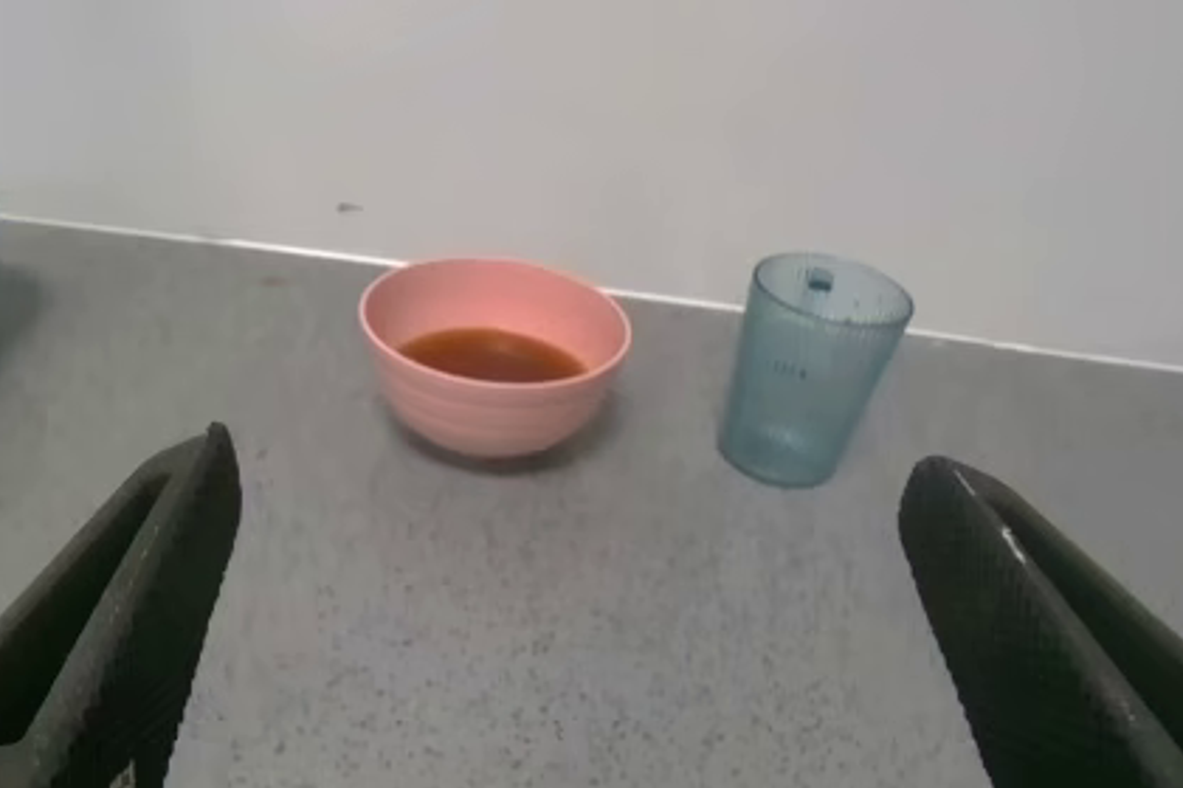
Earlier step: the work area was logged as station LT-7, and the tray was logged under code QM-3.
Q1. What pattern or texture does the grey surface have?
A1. It is mottled, with small dark speckles.

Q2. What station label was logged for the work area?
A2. LT-7

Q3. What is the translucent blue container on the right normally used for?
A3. Holding drinks

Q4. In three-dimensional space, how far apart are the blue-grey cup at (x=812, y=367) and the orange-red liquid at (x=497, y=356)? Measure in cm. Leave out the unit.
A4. 18.6

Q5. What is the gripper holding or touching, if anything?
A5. Nothing

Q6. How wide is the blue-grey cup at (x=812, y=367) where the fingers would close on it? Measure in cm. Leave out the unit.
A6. 7.4

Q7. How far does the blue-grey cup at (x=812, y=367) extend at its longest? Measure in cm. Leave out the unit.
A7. 13.0

